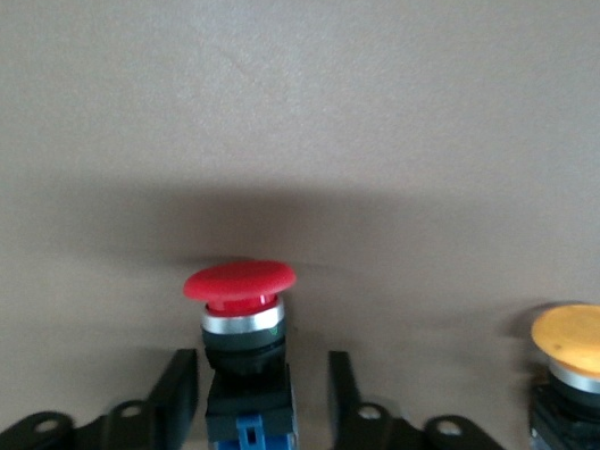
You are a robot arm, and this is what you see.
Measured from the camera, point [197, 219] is 6.5 in away.
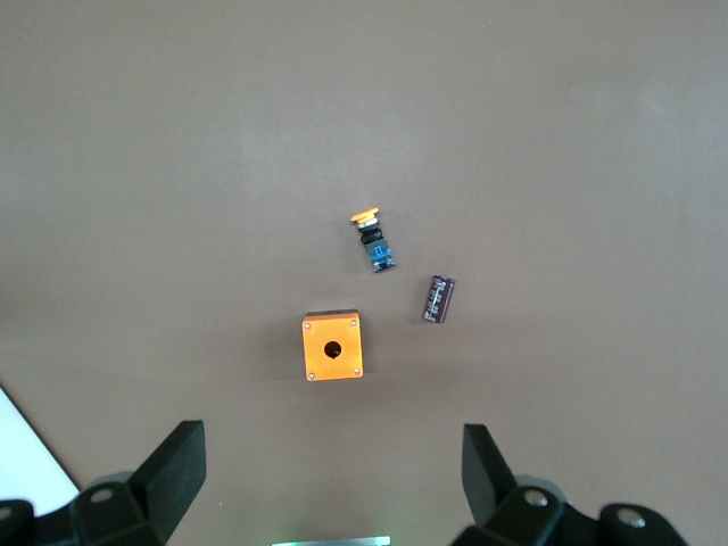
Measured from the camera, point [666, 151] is 24.0 in away.
